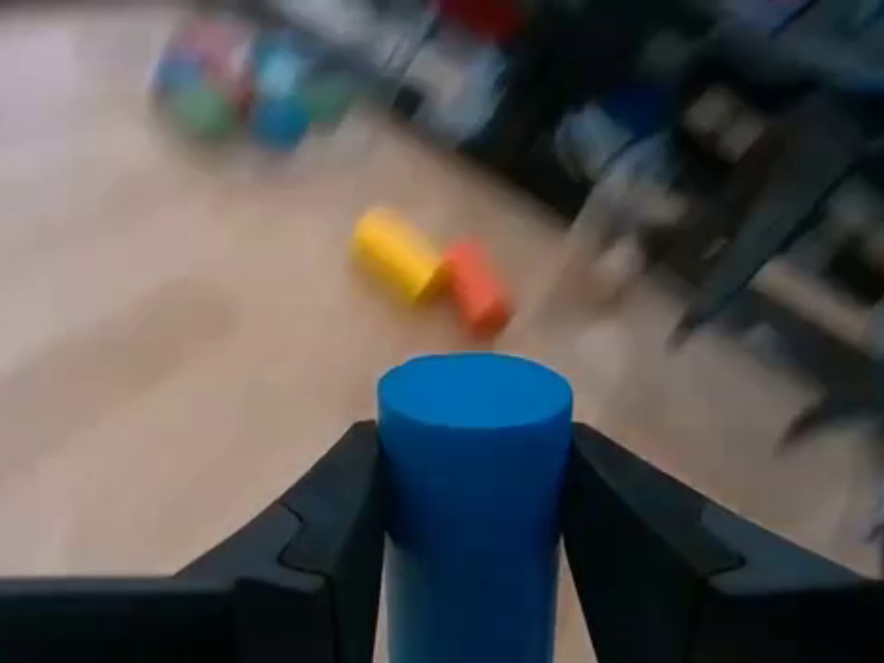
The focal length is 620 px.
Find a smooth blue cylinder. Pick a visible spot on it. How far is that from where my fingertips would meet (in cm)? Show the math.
Where the fingertips would meet: pixel (464, 456), depth ~ 11.0 cm
Smooth blue cylinder: pixel (475, 406), depth ~ 9.0 cm
Ahead = object depth - fingertip depth = 9.0 - 11.0 = -2.0 cm
Right of the fingertips ~ 0.0 cm
Down from the fingertips ~ -1.1 cm
Straight-line distance = sqrt(ahead**2 + right**2 + down**2) = sqrt((-2.0)**2 + 0.0**2 + (-1.1)**2) = 2.3 cm
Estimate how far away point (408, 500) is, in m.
0.091
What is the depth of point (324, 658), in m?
0.060
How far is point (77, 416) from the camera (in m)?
0.264
